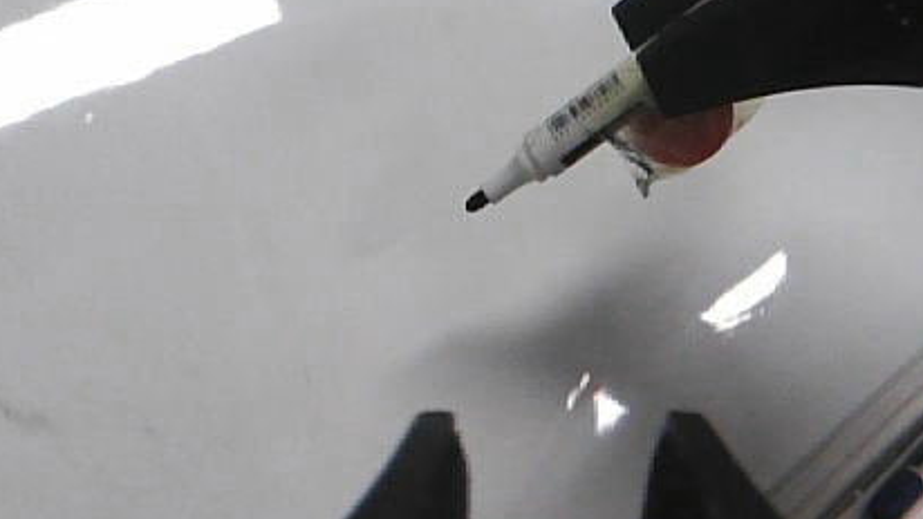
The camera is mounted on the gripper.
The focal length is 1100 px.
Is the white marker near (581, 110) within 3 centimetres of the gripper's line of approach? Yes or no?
Yes
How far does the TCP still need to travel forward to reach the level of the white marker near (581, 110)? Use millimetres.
About 175 millimetres
